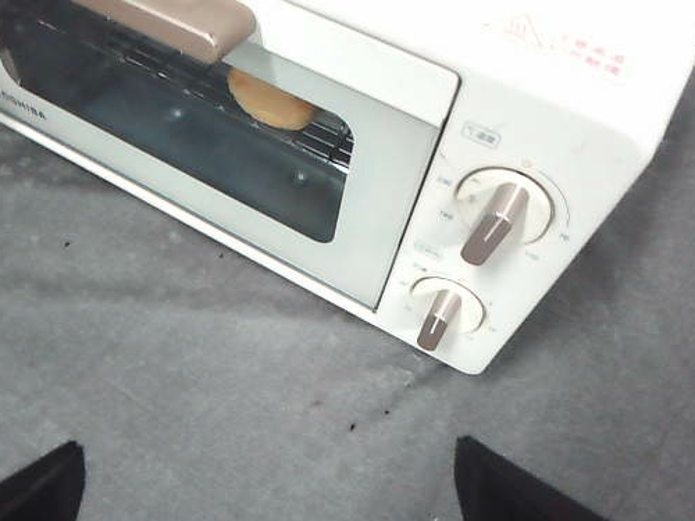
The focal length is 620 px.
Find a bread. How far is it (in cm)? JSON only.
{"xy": [270, 102], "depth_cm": 30.4}
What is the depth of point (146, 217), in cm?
42.2
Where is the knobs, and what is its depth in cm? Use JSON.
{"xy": [492, 221], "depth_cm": 22.6}
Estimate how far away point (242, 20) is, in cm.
23.4
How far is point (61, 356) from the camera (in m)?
0.368
